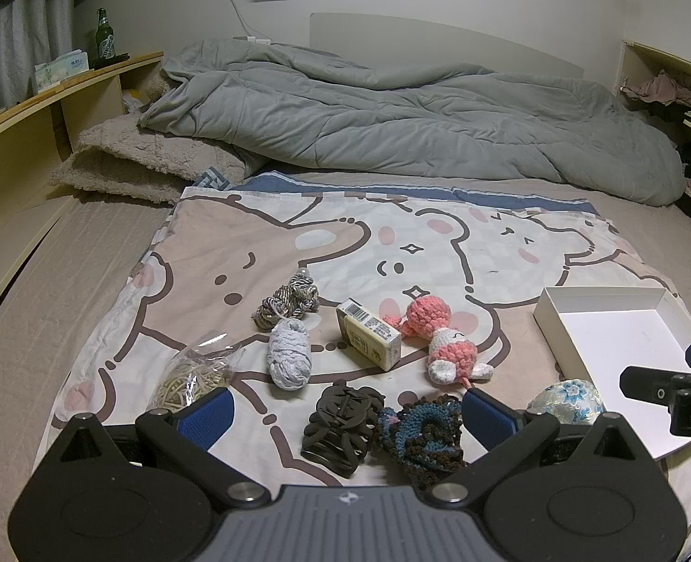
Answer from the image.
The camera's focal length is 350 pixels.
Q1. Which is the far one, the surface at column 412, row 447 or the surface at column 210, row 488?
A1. The surface at column 412, row 447.

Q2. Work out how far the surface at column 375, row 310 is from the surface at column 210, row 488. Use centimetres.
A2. Around 39.1 cm.

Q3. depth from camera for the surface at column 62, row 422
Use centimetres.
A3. Around 25.4 cm.

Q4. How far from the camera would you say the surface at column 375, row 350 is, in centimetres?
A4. Around 36.1 cm.

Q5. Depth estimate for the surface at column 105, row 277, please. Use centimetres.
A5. Around 48.9 cm.

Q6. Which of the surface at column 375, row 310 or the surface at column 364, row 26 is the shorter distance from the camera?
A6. The surface at column 375, row 310.

